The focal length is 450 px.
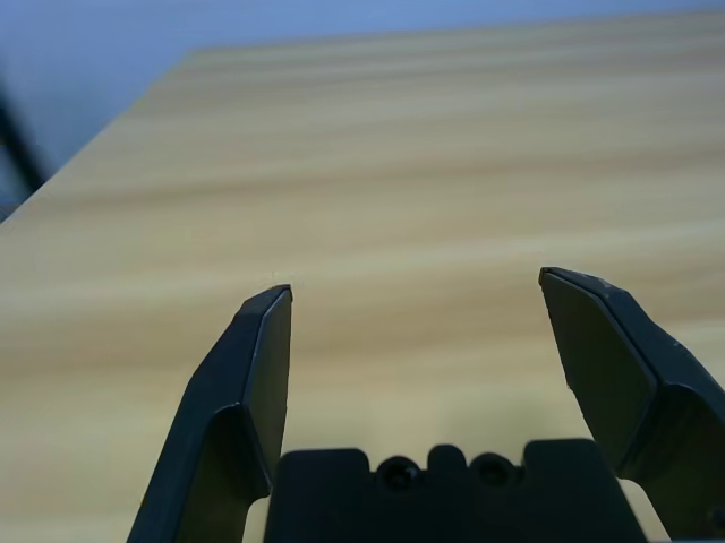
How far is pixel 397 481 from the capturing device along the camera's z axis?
0.063m
